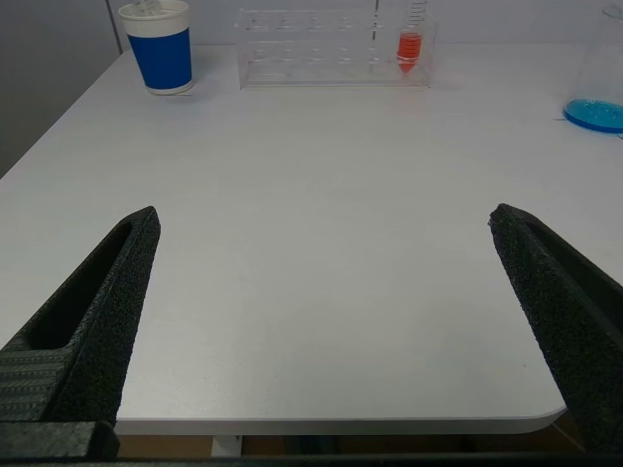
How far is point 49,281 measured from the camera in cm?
28.3

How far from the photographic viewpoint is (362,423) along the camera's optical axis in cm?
21.8

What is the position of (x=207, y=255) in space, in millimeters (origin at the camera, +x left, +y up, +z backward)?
(75, -16, -302)

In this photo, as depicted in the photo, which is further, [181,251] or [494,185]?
[494,185]

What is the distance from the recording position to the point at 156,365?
0.777 ft

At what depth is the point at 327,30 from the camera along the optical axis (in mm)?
604

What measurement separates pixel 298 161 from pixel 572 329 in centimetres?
32.7

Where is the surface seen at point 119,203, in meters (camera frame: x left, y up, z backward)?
(0.162, 0.025, -0.346)

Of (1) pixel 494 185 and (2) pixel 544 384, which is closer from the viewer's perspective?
(2) pixel 544 384

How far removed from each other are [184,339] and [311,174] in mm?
190

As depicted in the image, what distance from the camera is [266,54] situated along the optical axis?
0.542 meters

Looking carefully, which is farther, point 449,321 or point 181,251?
point 181,251

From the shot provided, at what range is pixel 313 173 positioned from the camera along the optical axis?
38.0 centimetres

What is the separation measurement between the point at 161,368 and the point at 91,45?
0.649 meters

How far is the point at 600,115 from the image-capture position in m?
0.431

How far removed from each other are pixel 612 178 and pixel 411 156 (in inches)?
6.81

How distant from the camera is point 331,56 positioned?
0.529m
